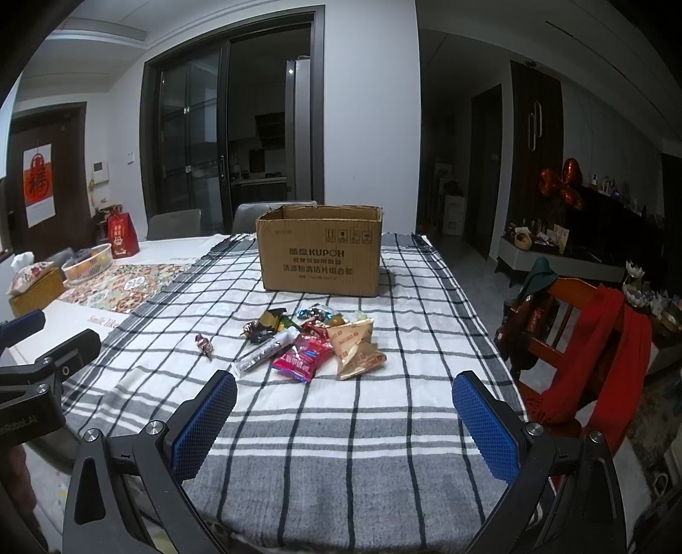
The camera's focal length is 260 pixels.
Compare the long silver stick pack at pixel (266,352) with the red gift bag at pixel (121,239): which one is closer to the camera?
The long silver stick pack.
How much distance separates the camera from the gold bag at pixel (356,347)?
0.323 metres.
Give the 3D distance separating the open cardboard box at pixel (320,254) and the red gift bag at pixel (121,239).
0.942 metres.
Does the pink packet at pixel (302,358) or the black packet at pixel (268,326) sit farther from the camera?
The black packet.
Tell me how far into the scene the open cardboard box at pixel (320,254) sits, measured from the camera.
0.471 metres.
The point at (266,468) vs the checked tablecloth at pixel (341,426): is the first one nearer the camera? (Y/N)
Y.
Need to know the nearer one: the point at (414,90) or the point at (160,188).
The point at (414,90).
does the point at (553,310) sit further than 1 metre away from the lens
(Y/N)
N.
